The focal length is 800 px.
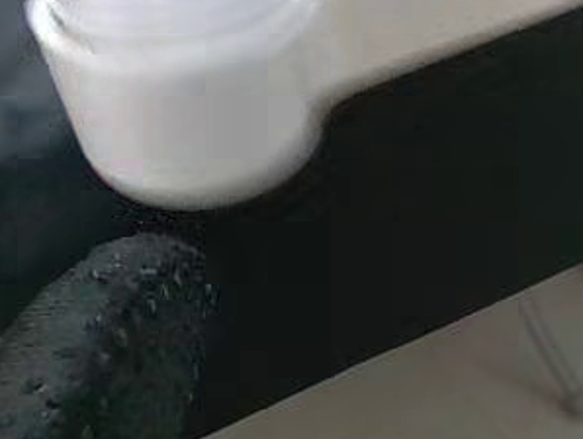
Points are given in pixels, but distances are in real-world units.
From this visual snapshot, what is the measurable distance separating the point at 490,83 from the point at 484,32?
1.6 centimetres

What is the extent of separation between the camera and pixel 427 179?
0.238 meters

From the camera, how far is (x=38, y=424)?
0.066 meters

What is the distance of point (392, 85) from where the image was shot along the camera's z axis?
0.215 meters

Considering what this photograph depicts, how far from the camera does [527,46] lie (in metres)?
0.228

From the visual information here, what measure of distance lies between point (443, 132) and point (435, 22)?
34 mm

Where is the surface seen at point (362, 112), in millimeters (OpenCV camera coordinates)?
(19, -29, 215)

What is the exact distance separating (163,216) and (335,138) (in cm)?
4.9

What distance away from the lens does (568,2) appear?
229 millimetres

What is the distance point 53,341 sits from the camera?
2.91 inches

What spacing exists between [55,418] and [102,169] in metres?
0.135

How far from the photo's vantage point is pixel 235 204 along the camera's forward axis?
21.2cm

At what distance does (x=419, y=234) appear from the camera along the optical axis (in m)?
0.249

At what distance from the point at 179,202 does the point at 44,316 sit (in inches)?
4.86

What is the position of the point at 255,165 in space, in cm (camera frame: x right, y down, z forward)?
(-0.8, -1.3, 19.8)

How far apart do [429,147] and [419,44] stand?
33 millimetres

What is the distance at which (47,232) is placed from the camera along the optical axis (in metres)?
0.200

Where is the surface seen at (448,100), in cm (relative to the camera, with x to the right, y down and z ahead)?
(4.5, -3.4, 22.6)
